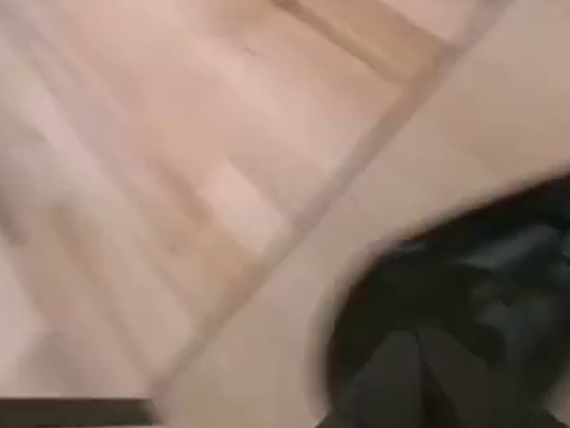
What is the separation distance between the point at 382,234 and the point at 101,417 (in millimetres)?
99

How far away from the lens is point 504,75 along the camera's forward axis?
0.174 meters

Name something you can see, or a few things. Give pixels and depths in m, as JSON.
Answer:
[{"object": "teardrop plate", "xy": [517, 276], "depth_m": 0.126}]

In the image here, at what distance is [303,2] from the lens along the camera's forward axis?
0.926ft

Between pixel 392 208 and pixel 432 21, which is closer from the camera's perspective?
pixel 392 208

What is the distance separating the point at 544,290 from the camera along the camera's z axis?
4.80 inches

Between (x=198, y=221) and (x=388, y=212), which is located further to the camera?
(x=198, y=221)

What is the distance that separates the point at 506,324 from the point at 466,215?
0.101 feet

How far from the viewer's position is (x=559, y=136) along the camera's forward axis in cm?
16.0

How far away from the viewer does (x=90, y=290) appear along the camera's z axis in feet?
0.977

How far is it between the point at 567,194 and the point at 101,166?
24.1cm

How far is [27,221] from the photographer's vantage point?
33.4 centimetres

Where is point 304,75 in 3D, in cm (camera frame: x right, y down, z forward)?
(0.9, -5.9, 27.0)

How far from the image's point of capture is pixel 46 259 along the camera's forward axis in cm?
31.9

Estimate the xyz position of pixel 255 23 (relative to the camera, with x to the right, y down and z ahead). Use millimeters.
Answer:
(-12, -87, 293)

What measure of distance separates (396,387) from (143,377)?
0.685 ft

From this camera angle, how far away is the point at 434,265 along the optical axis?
0.138 metres

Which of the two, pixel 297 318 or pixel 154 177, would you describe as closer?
pixel 297 318
